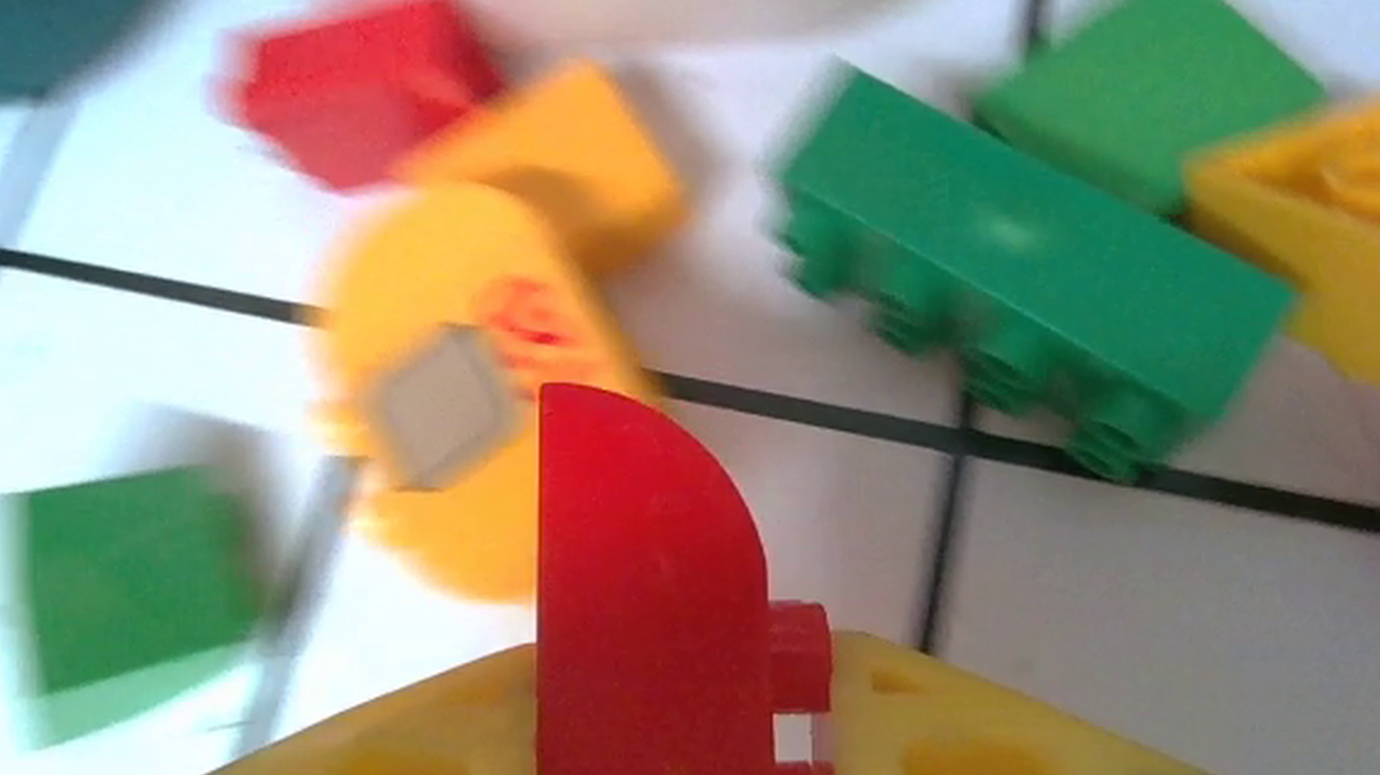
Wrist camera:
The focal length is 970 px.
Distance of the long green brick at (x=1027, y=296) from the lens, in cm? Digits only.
11.7
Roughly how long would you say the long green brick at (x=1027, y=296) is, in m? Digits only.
0.061
